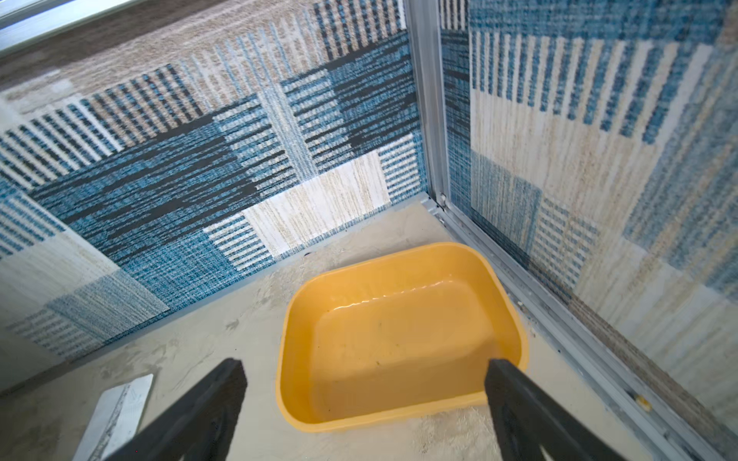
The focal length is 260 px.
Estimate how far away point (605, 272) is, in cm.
26.3
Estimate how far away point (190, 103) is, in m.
0.345
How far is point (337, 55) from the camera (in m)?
0.375
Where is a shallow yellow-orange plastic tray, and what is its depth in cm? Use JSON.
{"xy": [398, 325], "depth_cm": 34.8}
